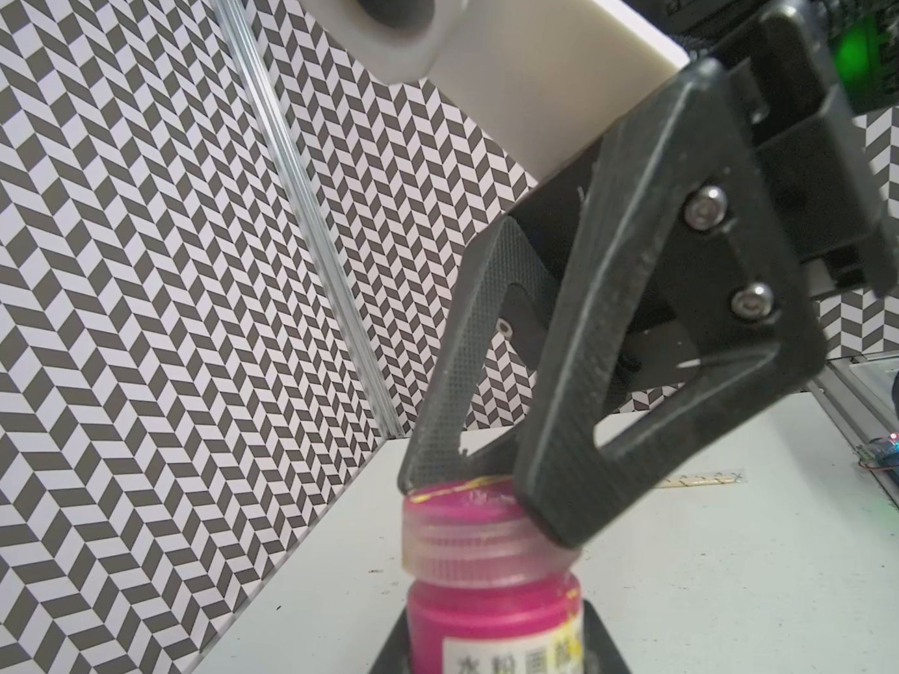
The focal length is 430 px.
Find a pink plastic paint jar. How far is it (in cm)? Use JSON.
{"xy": [496, 591], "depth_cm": 6.9}
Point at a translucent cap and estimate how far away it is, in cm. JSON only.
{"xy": [474, 543], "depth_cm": 7.0}
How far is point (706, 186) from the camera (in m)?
0.083
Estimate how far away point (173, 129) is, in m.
0.540
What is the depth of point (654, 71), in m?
0.093
